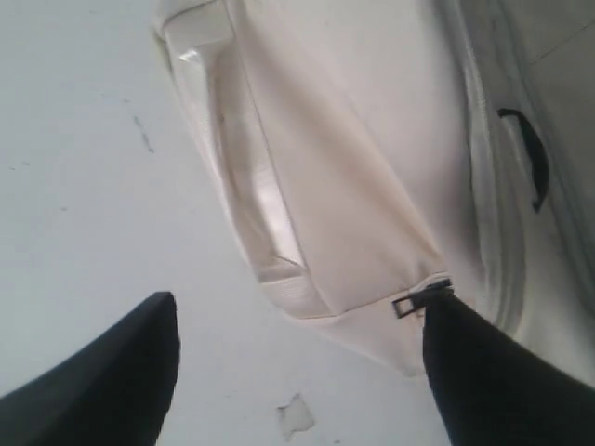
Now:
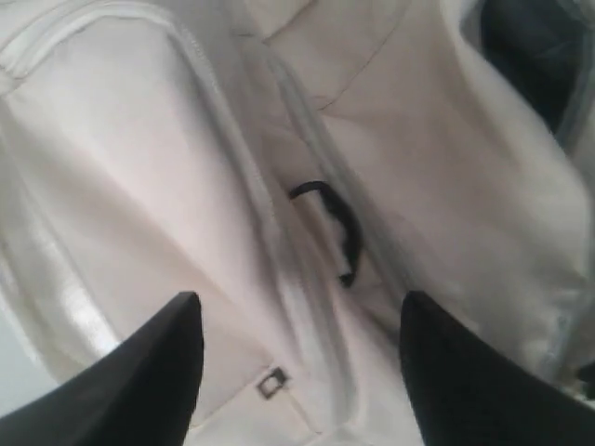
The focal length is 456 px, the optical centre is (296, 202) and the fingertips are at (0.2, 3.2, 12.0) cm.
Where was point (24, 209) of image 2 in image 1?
[240, 93]
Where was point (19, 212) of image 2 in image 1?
[237, 97]
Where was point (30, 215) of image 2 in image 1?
[243, 98]
